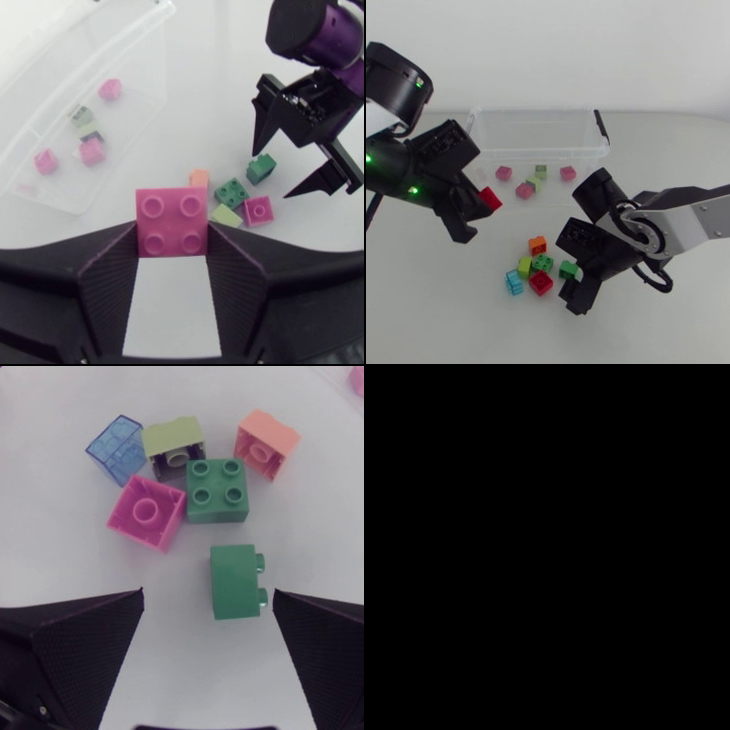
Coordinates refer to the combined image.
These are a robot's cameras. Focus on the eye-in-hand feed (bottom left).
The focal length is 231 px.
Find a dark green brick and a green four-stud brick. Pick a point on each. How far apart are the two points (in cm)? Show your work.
Dark green brick: at (236, 580), depth ≈ 9.6 cm
Green four-stud brick: at (217, 489), depth ≈ 11.6 cm
Difference in the image plane ≈ 4.3 cm
Depth difference = 11.6 − 9.6 = 2.0 cm
Distance = √(difference in the image plane² + depth difference²) = √(4.3² + 2.0²) = 4.7 cm
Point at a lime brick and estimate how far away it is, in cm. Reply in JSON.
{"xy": [174, 444], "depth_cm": 11.0}
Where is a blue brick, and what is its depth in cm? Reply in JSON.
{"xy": [115, 448], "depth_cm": 11.3}
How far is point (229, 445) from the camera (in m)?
0.144
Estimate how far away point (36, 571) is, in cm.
12.4
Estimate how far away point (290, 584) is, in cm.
12.3
